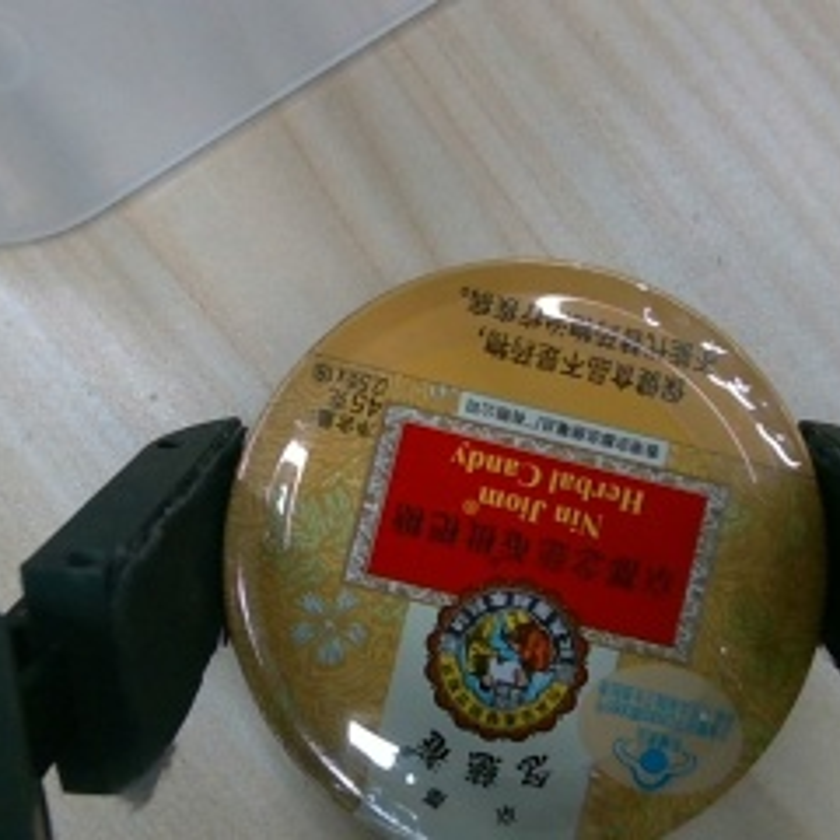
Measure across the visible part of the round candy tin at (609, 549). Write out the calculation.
Real span ≈ 6.0 cm
Opposite edges: (229, 549), (820, 549)
Apparent span = 820 − 229 = 591 px
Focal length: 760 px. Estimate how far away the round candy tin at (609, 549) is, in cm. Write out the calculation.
Distance = focal length × real span / apparent span = 760 × 6.0 / 591 = 7.7 cm
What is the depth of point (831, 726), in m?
0.109
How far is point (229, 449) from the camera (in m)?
0.086
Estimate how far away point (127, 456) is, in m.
0.108
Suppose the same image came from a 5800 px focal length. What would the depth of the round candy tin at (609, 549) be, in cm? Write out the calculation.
Distance = focal length × real span / apparent span = 5800 × 6.0 / 591 = 58.9 cm
